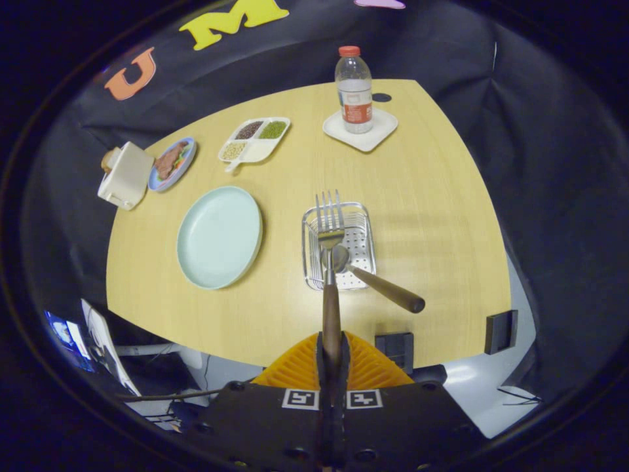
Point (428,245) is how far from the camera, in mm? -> roughly 289 mm
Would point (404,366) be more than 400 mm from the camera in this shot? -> no
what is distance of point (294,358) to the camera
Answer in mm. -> roughly 96 mm
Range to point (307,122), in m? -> roughly 0.437 m
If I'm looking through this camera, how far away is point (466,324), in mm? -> roughly 230 mm
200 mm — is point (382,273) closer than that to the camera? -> no
